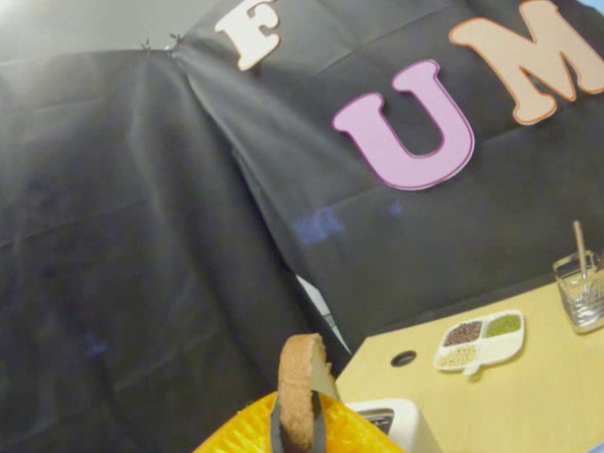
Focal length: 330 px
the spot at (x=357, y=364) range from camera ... 68.3 centimetres
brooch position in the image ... brooch not found
